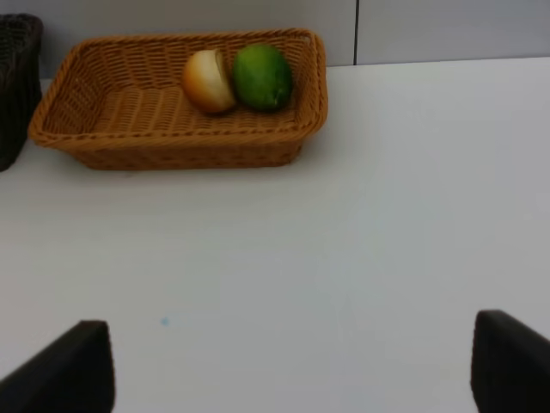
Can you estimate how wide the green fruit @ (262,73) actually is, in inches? 2.4in
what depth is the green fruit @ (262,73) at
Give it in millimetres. 522mm
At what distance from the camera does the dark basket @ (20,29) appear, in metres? 0.565m
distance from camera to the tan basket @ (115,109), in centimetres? 58.5cm
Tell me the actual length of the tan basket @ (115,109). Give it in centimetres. 27.8cm
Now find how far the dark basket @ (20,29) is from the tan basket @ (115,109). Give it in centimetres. 12.8cm
